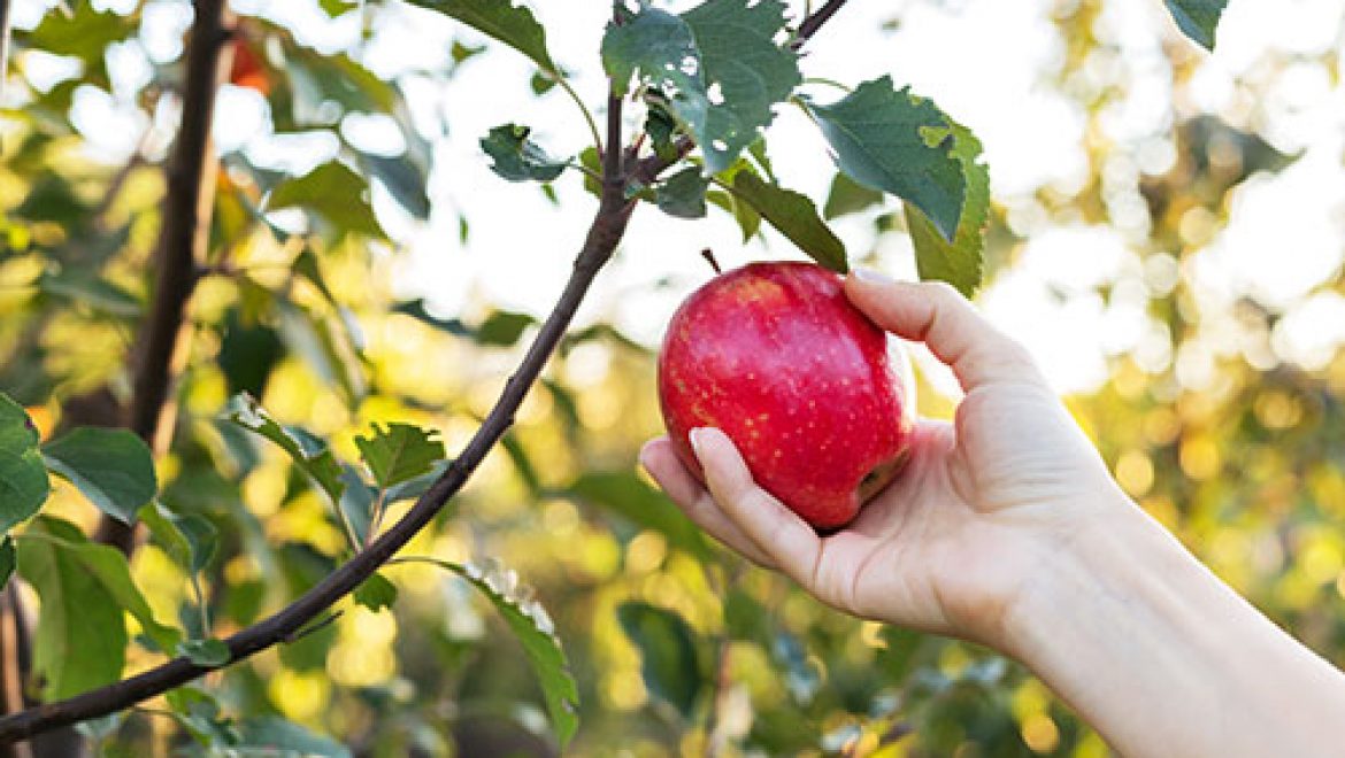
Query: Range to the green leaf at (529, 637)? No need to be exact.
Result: about 0.65 m
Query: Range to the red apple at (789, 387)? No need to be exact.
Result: about 0.68 m
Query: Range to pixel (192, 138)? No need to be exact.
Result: about 0.76 m
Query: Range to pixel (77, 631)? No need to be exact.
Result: about 0.71 m
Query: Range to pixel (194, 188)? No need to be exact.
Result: about 0.76 m
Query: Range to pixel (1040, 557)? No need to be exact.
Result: about 0.68 m
